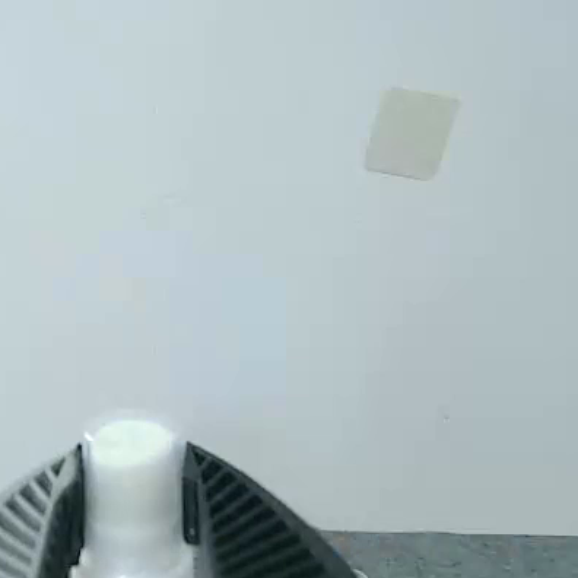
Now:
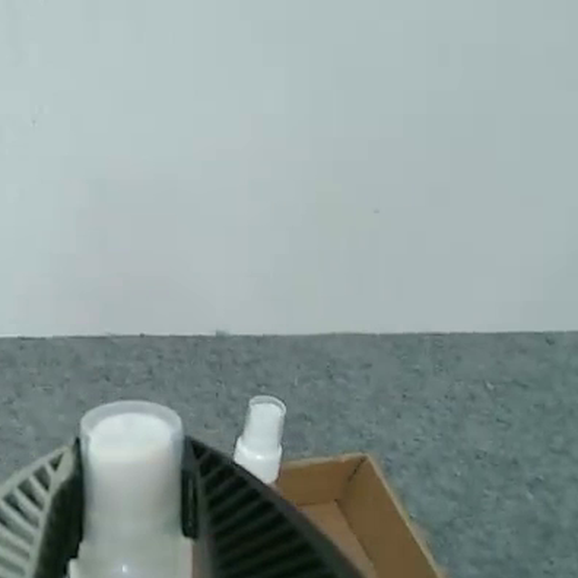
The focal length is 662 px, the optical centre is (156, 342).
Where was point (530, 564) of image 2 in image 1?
out of view
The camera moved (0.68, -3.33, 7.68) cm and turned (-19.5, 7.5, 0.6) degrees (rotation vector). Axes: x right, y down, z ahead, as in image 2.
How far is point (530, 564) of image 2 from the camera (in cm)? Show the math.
Match in image 1: out of view, so can't triangulate
Estimated depth ≈ 40.9 cm
